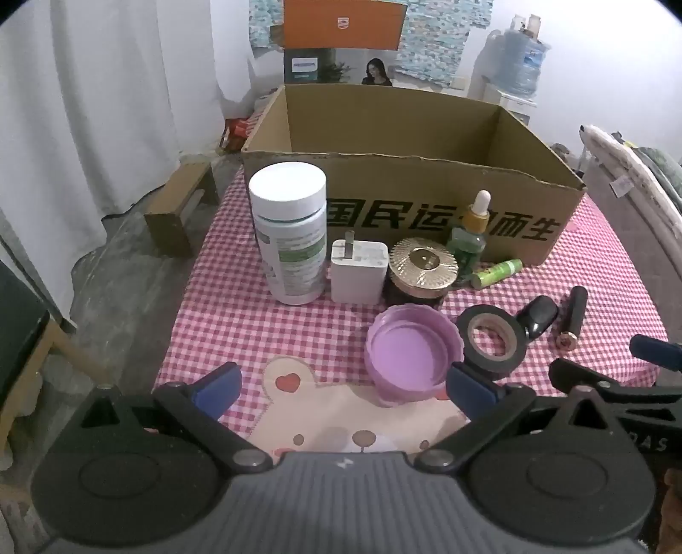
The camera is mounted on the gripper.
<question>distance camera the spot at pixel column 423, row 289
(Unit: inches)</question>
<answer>Depth: 9.0 in.</answer>
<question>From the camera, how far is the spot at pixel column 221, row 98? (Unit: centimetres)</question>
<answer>Maybe 124.4 cm.</answer>
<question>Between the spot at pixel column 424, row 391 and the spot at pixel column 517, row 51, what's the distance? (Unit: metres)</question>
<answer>Estimated: 1.844 m.</answer>
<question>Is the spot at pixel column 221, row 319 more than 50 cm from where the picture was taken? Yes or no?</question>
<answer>no</answer>
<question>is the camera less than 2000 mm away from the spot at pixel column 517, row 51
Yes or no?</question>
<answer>yes</answer>
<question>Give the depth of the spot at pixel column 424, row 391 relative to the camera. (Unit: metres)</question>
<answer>I'd estimate 0.203 m.</answer>
